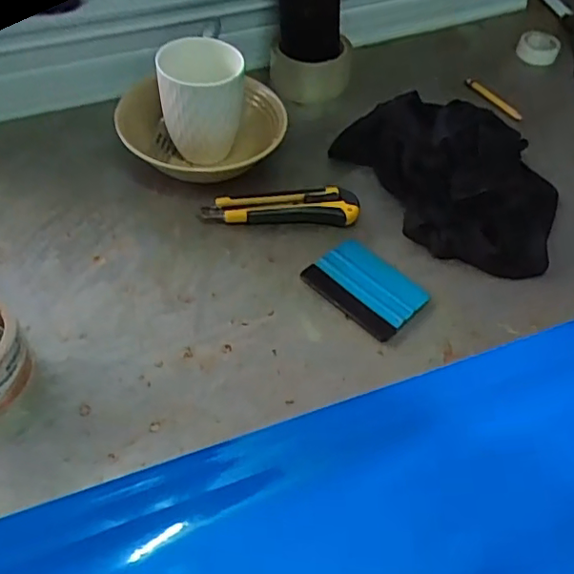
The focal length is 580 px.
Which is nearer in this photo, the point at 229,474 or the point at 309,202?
the point at 229,474

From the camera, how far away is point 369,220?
1.878ft

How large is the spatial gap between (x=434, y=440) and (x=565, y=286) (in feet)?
0.714

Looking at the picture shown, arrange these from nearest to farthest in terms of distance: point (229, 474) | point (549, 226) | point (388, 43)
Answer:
point (229, 474) → point (549, 226) → point (388, 43)

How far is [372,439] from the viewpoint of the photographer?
1.427ft

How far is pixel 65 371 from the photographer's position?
453 mm

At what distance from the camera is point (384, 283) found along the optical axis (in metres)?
0.526

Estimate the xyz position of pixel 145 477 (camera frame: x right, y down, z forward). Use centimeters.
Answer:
(-9.5, 12.7, 39.1)

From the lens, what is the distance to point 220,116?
55.0 cm

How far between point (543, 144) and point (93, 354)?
1.791 feet

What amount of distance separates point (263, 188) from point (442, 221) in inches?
6.99

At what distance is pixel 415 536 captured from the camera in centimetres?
40.1

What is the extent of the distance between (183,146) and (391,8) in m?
0.386

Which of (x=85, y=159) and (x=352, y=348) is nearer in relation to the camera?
(x=352, y=348)

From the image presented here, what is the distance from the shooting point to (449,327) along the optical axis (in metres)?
0.508

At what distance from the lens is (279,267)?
0.541 m

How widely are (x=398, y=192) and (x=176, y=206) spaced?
8.76 inches

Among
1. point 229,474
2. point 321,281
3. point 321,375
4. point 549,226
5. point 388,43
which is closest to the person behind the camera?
point 229,474

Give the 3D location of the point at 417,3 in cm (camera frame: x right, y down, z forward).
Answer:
(18.1, -39.4, 81.2)

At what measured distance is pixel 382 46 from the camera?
83.4 cm

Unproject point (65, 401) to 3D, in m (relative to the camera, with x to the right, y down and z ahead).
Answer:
(-0.166, 0.086, 0.437)

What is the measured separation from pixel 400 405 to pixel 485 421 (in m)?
0.068
